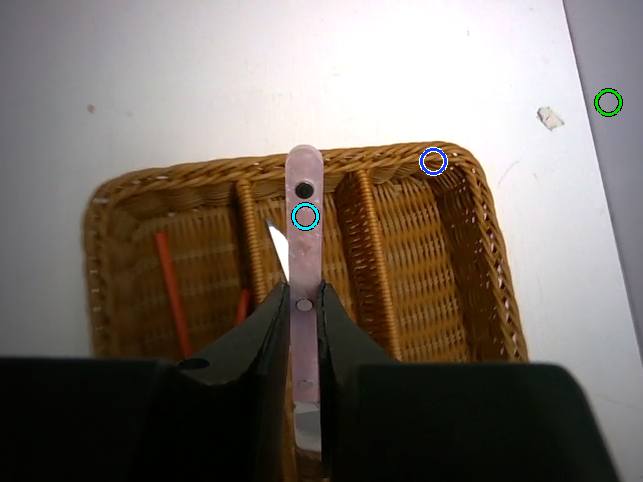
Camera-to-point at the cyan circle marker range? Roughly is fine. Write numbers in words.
thirteen centimetres
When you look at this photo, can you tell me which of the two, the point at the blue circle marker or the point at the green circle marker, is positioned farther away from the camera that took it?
the point at the green circle marker
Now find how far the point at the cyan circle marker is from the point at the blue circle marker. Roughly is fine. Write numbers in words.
twenty-one centimetres
